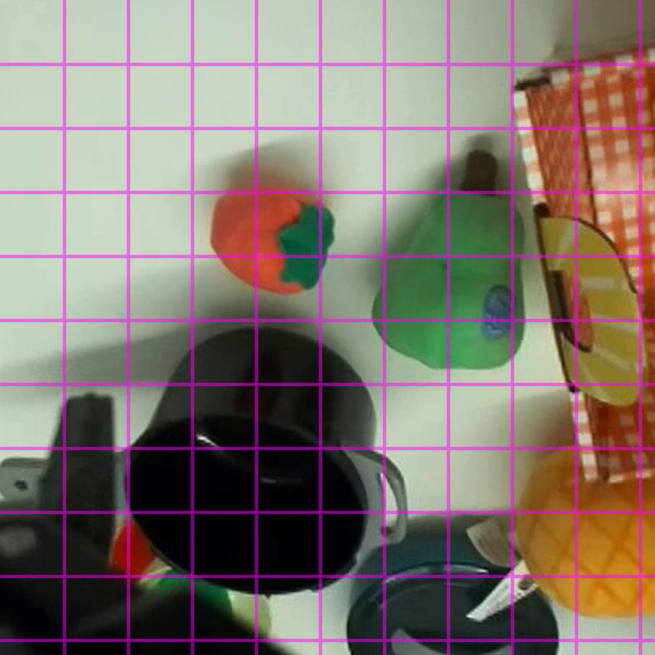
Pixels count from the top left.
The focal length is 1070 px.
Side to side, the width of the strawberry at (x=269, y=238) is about 2 inches.
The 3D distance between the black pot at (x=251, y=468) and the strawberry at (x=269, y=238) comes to 6 inches.
